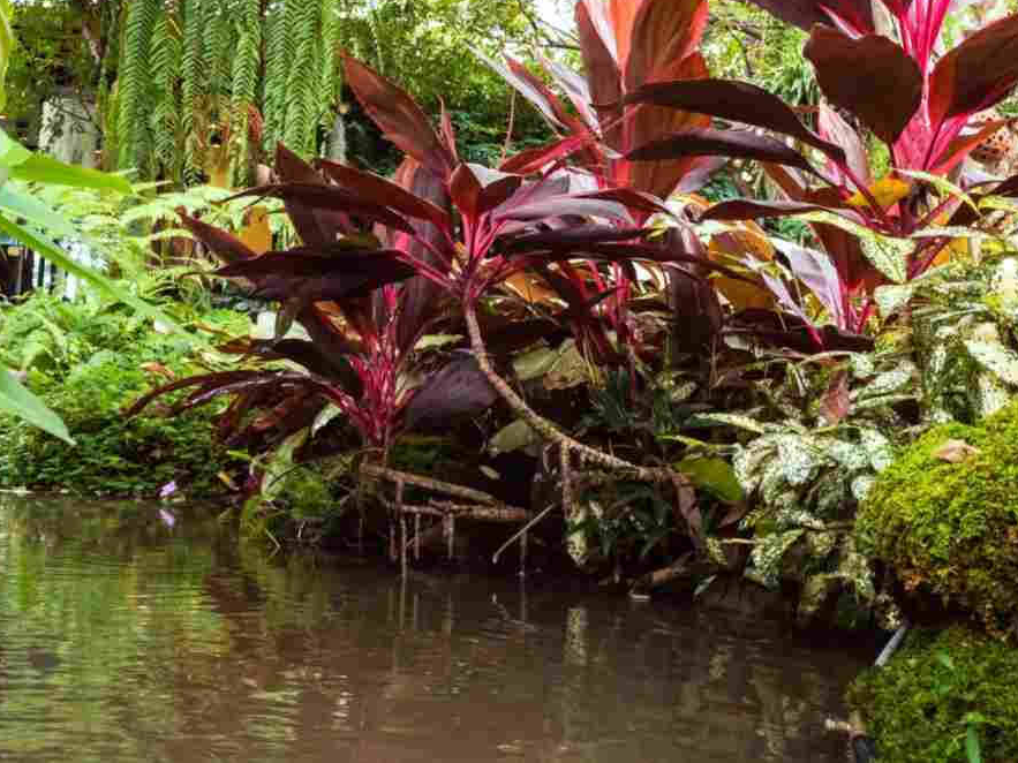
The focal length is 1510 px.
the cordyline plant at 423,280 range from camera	2.576 meters
